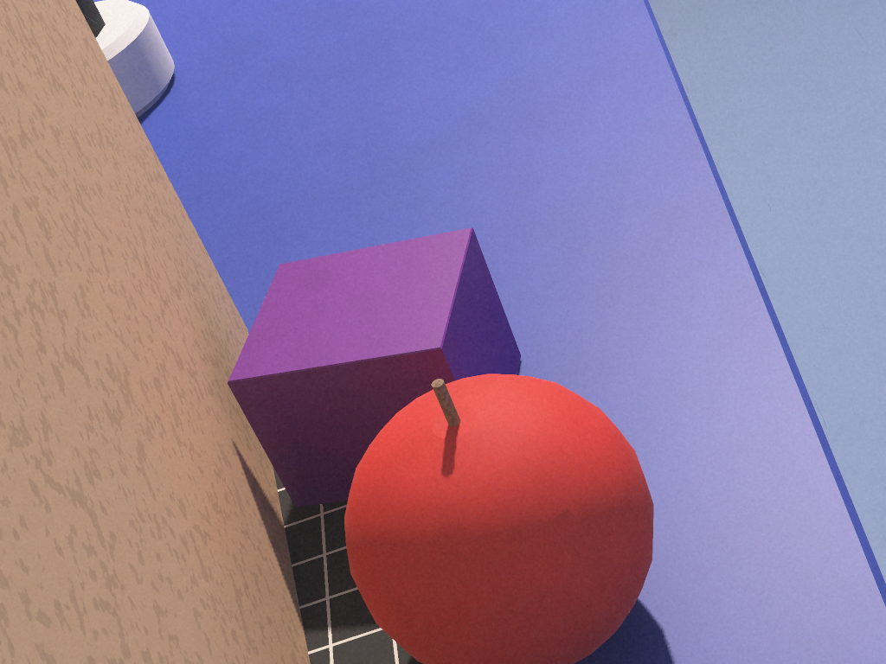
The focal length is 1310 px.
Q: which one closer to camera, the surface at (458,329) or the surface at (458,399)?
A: surface at (458,399)
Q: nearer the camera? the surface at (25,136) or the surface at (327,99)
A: surface at (25,136)
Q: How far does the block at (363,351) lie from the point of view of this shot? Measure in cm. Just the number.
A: 30.9
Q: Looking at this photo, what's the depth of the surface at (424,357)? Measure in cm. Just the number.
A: 30.3
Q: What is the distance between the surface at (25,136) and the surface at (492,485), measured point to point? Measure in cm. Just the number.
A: 10.7
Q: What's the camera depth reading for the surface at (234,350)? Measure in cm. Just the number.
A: 37.8
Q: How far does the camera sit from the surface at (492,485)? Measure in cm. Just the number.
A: 24.2
